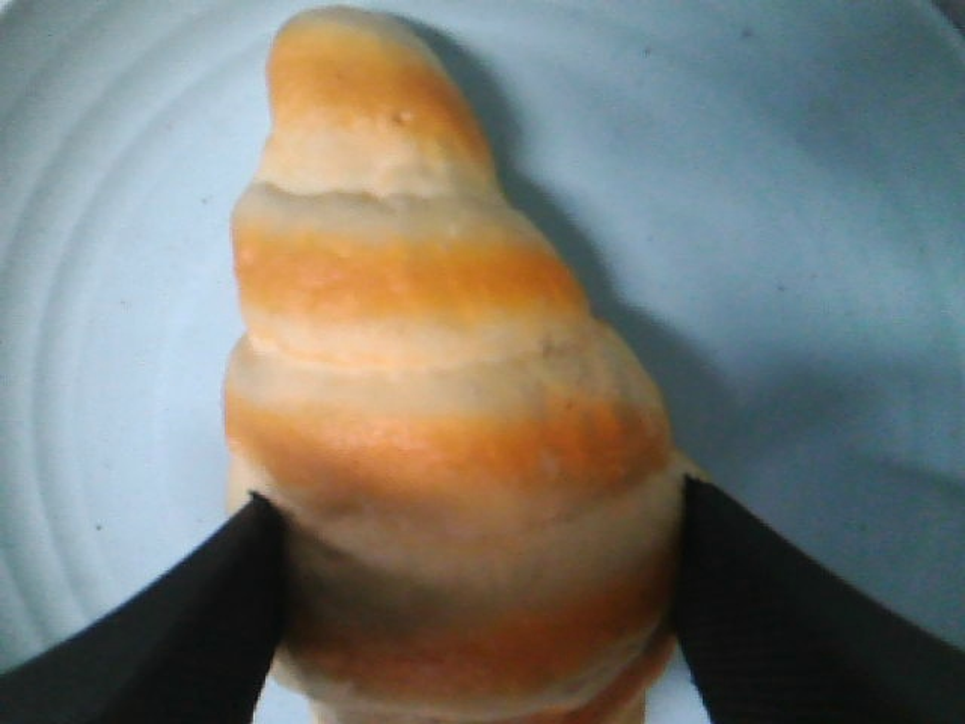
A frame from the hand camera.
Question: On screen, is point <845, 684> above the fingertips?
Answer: no

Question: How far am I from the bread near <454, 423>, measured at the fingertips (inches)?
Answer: 1.2 inches

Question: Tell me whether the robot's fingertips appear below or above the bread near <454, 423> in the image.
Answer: below

